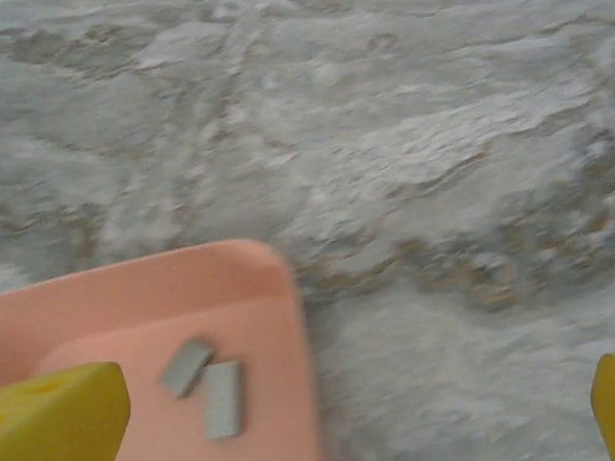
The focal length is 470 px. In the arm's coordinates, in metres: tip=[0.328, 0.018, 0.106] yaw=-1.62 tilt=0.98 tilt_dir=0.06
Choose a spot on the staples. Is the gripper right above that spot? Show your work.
Staples: at (224, 401)
Going straight down, the gripper lands at: (397, 423)
Offset right in the image ≈ -0.062 m
Offset up in the image ≈ 0.008 m
Image right, in the arm's axes = (cos(yaw), sin(yaw)) = (cos(-1.62), sin(-1.62)) = (-0.049, -0.999)
Image up, in the arm's axes = (-sin(yaw), cos(yaw)) = (0.999, -0.049)
Move = offset right × image right + offset up × image up = -0.062 × (-0.049, -0.999) + 0.008 × (0.999, -0.049) = (0.011, 0.062) m
Goal = tip + move = (0.328, 0.018) + (0.011, 0.062) = (0.339, 0.080) m
Distance to move = √(0.011² + 0.062²) = 0.063 m
Lined up (within 0.02 m)? 0.063 ≥ 0.02, so no
